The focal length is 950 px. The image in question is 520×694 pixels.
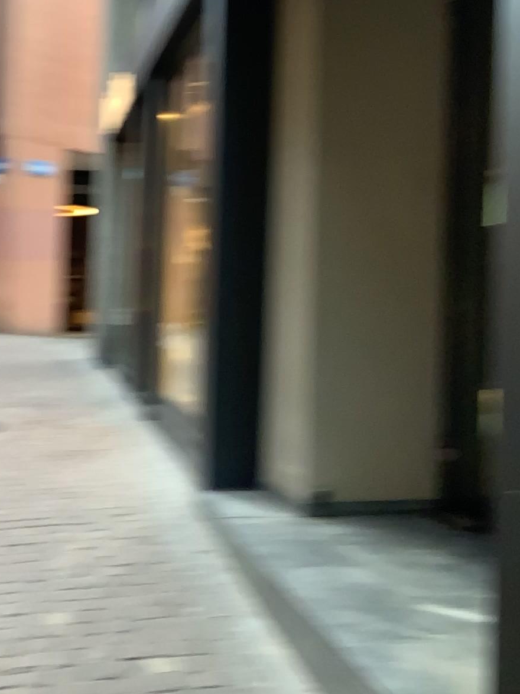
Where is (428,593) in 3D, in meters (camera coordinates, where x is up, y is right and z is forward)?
(-0.76, 0.52, 3.05)

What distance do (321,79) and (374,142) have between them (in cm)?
37

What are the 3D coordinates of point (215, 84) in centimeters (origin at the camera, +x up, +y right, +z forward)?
(130, -22, 462)

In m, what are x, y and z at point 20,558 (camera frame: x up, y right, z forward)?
(-0.83, -0.95, 3.82)

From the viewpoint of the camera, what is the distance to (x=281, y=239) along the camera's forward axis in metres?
4.27

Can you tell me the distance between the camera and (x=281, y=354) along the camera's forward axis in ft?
14.0

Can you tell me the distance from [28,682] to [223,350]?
7.01 ft

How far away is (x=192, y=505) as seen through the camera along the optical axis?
15.2 feet

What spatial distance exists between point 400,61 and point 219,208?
3.63 ft

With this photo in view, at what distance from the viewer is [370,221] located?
4.26 metres

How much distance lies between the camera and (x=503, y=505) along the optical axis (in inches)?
69.9

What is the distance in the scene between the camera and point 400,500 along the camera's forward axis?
4.34 metres

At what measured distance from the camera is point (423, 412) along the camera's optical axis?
4.37m

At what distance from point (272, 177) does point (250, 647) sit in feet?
7.67

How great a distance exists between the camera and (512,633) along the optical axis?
1788 millimetres

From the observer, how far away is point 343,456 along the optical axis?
4.28m

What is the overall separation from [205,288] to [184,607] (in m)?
1.77
